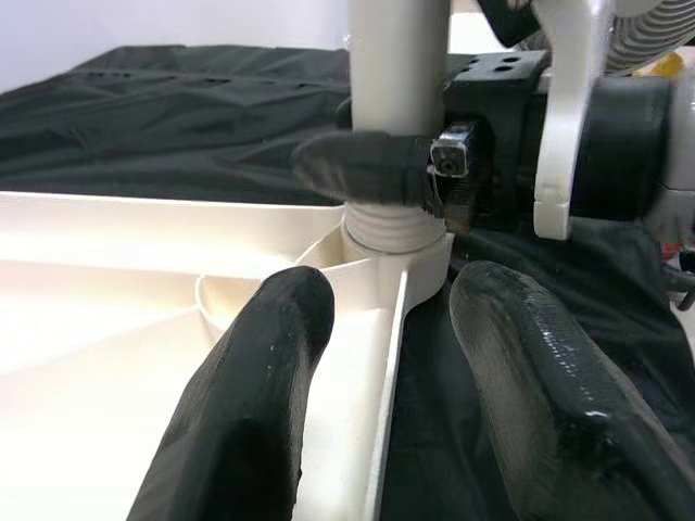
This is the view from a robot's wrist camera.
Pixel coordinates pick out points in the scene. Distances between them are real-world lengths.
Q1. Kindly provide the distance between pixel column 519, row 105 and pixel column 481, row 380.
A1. The Euclidean distance from pixel column 519, row 105 to pixel column 481, row 380 measures 9.0 cm.

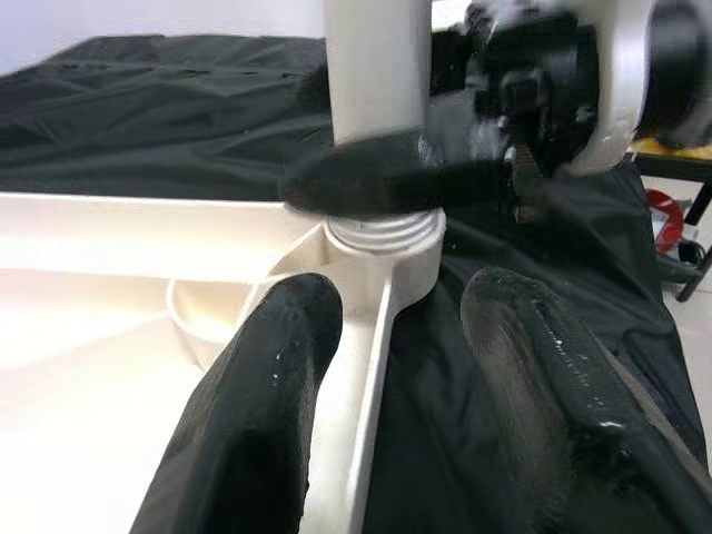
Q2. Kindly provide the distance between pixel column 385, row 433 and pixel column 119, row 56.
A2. The Euclidean distance from pixel column 385, row 433 to pixel column 119, row 56 measures 55.8 cm.

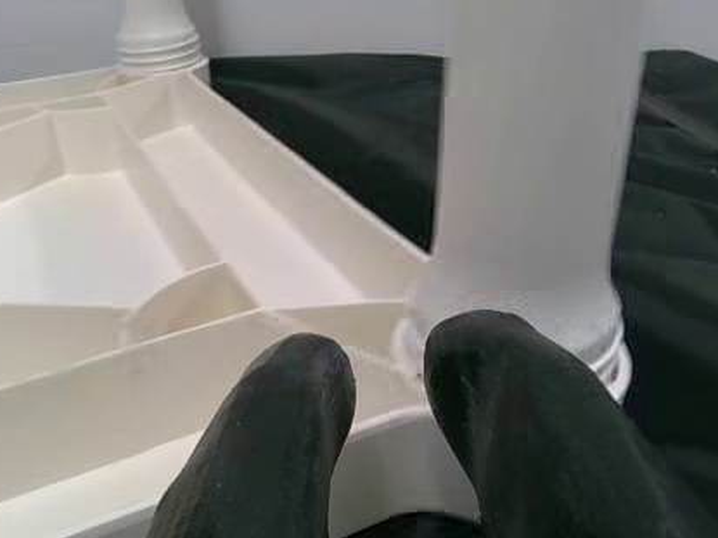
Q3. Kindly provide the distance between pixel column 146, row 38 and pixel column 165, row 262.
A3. The Euclidean distance from pixel column 146, row 38 to pixel column 165, row 262 measures 19.3 cm.

